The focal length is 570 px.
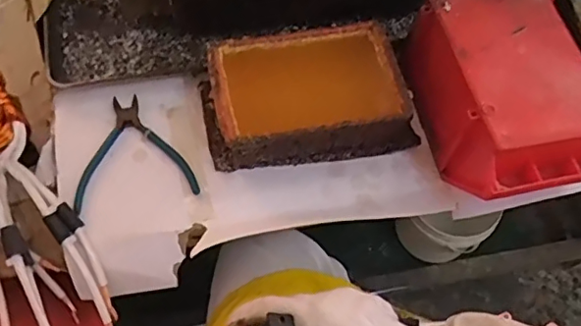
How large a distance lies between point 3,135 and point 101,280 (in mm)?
174

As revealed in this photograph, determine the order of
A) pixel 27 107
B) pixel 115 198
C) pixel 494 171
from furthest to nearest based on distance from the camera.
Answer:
1. pixel 27 107
2. pixel 115 198
3. pixel 494 171

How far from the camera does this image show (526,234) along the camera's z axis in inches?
57.75

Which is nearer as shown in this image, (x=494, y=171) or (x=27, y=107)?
(x=494, y=171)

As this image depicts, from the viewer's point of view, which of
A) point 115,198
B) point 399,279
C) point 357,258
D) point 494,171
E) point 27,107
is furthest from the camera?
point 357,258

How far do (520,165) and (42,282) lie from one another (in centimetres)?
49.4

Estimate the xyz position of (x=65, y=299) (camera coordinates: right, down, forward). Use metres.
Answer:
(-0.235, 0.143, 0.591)

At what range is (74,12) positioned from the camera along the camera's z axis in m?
0.718

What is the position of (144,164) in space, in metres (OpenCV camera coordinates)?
(-0.159, 0.002, 0.619)

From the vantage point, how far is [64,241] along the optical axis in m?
0.557

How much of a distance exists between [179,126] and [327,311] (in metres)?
0.300

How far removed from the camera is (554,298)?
140.1cm

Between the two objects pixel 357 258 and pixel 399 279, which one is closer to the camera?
pixel 399 279

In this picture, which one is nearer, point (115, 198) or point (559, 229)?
point (115, 198)

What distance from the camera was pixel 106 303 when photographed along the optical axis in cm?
55.9

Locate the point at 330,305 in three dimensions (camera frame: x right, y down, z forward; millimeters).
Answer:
(32, 114, 452)

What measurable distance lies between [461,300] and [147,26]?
103.3 cm

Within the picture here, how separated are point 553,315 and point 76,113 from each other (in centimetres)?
124.0

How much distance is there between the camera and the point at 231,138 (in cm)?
56.6

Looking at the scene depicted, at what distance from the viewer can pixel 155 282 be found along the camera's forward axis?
581 millimetres

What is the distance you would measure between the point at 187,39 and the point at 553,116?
426mm

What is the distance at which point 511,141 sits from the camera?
52.9 centimetres

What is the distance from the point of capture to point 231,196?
604 millimetres
